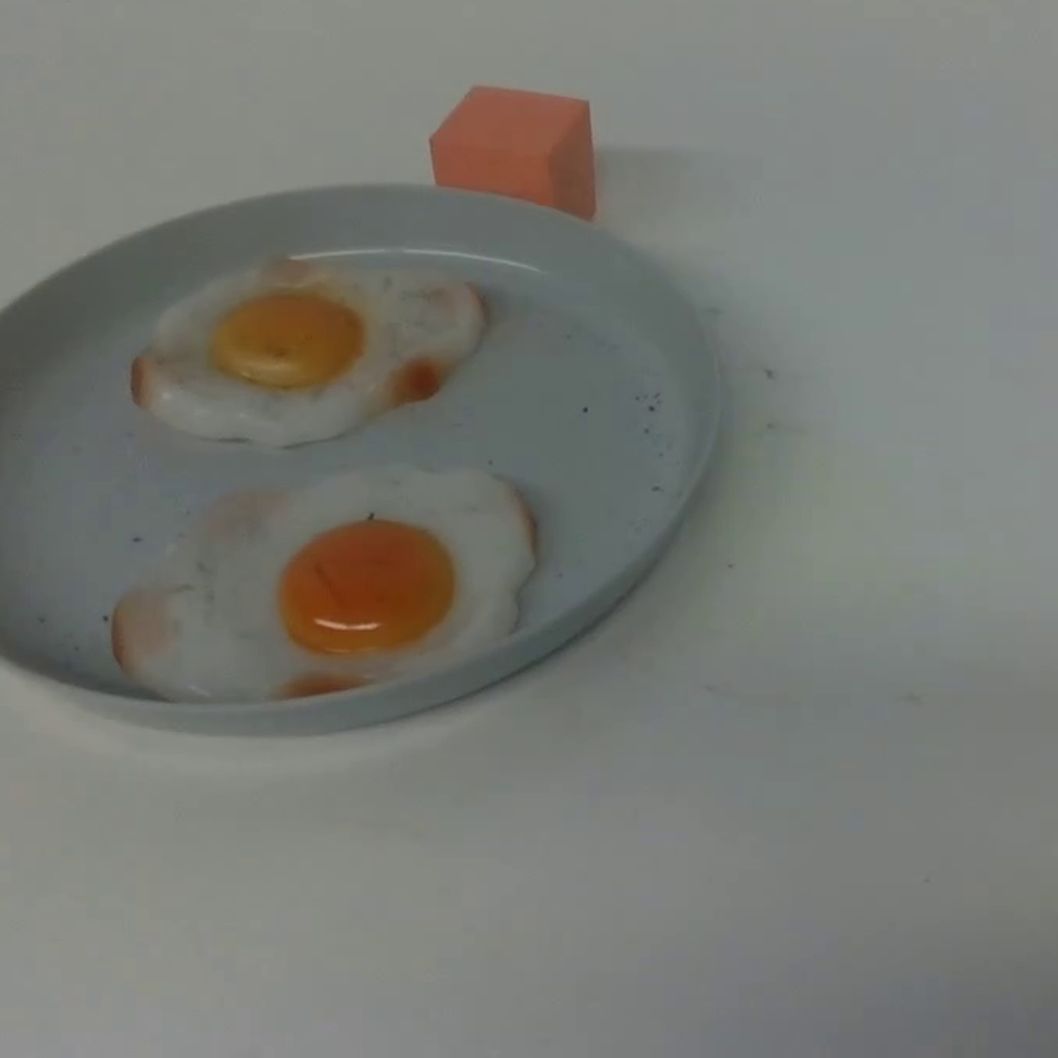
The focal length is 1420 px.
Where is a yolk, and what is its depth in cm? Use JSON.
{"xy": [364, 590], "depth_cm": 29.8}
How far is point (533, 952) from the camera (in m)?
0.25
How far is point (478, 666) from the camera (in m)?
0.28
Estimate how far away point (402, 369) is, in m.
0.36
